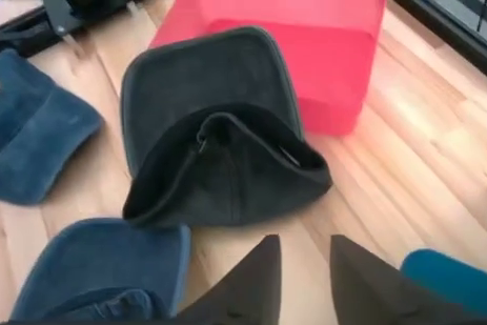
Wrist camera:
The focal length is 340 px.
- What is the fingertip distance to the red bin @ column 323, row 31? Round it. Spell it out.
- Seventeen inches.
